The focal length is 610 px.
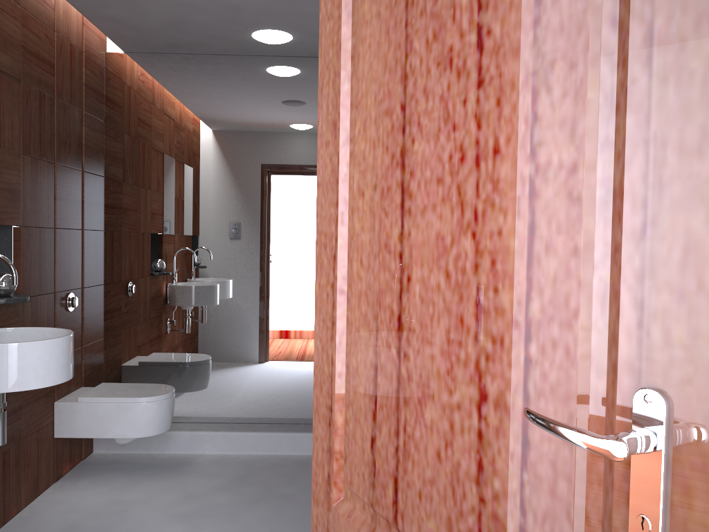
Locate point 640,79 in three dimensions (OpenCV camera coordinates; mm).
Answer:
(207, -135, 446)

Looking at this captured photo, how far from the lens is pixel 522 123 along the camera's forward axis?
22.2 inches

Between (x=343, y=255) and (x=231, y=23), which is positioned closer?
(x=343, y=255)

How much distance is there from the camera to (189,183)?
11.9 ft

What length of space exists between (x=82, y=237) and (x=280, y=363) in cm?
132

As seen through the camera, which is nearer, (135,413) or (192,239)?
(135,413)

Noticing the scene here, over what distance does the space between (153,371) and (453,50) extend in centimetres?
339

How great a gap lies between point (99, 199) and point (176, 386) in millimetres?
1185

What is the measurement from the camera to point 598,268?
1.61ft

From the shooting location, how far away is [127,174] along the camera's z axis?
11.9 feet

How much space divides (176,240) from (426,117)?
315 centimetres

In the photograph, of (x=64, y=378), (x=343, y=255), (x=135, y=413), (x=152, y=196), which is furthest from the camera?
(x=152, y=196)

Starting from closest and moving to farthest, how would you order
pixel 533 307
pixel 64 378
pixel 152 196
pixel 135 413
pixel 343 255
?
pixel 533 307, pixel 343 255, pixel 64 378, pixel 135 413, pixel 152 196

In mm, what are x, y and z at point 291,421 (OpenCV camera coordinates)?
(-378, 937, 3701)

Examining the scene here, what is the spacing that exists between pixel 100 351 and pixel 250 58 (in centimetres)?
193

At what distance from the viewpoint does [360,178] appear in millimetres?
856

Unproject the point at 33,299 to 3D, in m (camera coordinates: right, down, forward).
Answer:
(-1.47, 0.15, 2.82)

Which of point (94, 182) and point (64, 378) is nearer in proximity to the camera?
point (64, 378)

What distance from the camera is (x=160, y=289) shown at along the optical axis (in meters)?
3.65

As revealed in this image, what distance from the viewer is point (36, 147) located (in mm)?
2823

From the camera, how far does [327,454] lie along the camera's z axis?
0.95 metres

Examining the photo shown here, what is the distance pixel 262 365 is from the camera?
368cm

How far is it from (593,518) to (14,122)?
2826mm
